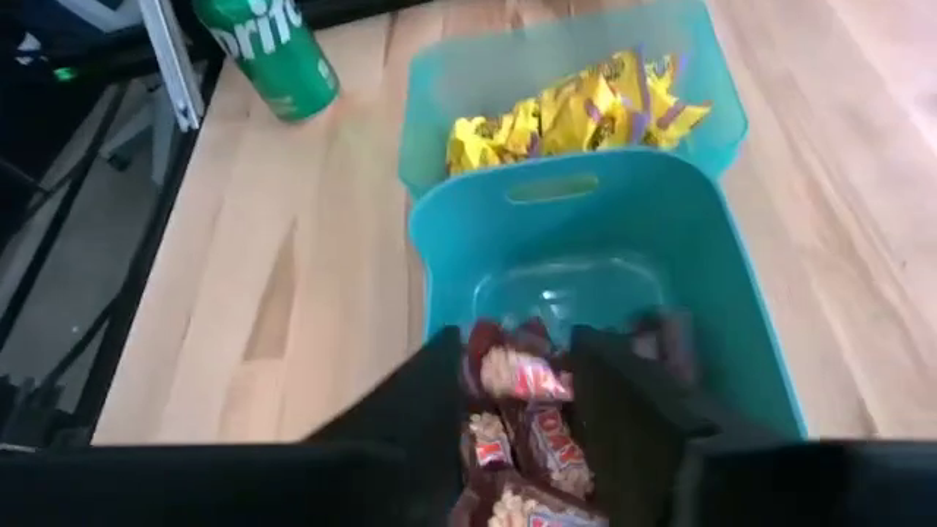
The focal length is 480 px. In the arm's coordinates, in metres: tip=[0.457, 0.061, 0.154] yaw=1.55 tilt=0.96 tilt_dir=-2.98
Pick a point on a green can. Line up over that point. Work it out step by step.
Green can: at (258, 30)
Where the gripper would land: (574, 466)
Gap right in the image ≈ -0.186 m
Gap up in the image ≈ 0.280 m
Image right, in the arm's axes = (cos(yaw), sin(yaw)) = (cos(1.55), sin(1.55)) = (0.021, 1.000)
Image up, in the arm's axes = (-sin(yaw), cos(yaw)) = (-1.000, 0.021)
Move = gap right × image right + gap up × image up = -0.186 × (0.021, 1.000) + 0.280 × (-1.000, 0.021) = (-0.284, -0.180) m
New position = tip + move = (0.457, 0.061) + (-0.284, -0.180) = (0.173, -0.119) m
Length of the move = √((-0.284)² + (-0.180)²) = 0.336 m
Lined up before moving (within 0.02 m)? 0.336 ≥ 0.02, so no
